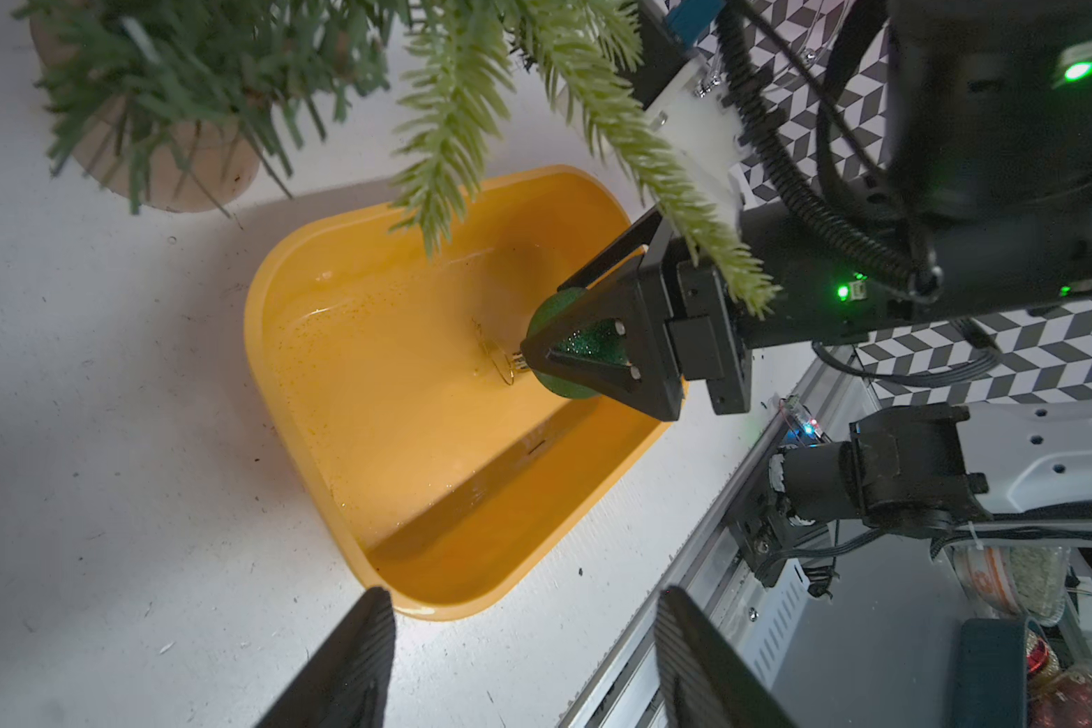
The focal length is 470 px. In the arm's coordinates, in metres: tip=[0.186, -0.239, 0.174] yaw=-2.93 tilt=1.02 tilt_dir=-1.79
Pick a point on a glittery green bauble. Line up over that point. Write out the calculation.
Glittery green bauble: at (584, 346)
Spot straight below the gripper: (298, 567)
Offset right in the image ≈ 0.093 m
Offset up in the image ≈ 0.090 m
Image right, in the arm's axes = (cos(yaw), sin(yaw)) = (cos(-2.93), sin(-2.93)) = (-0.978, -0.210)
Image up, in the arm's axes = (-sin(yaw), cos(yaw)) = (0.210, -0.978)
Move = offset right * image right + offset up * image up = 0.093 * (-0.978, -0.210) + 0.090 * (0.210, -0.978) = (-0.072, -0.108) m
Target = tip + move = (0.186, -0.239) + (-0.072, -0.108) = (0.114, -0.347) m
Distance to move = sqrt((-0.072)^2 + (-0.108)^2) = 0.130 m
Lined up before the move (within 0.02 m)? 0.130 >= 0.02, so no
